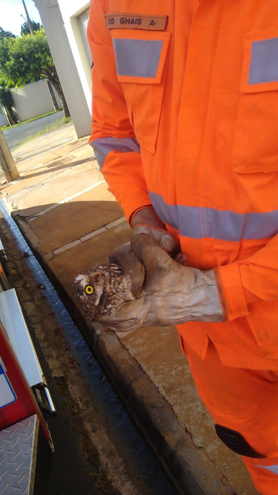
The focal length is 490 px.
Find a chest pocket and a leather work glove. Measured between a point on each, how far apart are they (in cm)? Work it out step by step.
Chest pocket: pixel (142, 78), depth ≈ 81.1 cm
Leather work glove: pixel (166, 293), depth ≈ 84.3 cm
Difference in the image plane ≈ 36.4 cm
Depth difference = 84.3 - 81.1 = 3.2 cm
Total distance = sqrt(difference in the image plane^2 + depth difference^2) = sqrt(36.4^2 + 3.2^2) = 36.5 cm
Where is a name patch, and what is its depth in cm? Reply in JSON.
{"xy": [136, 22], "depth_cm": 80.2}
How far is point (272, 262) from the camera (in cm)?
74.0
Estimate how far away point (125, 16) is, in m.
0.810
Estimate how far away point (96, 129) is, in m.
1.047
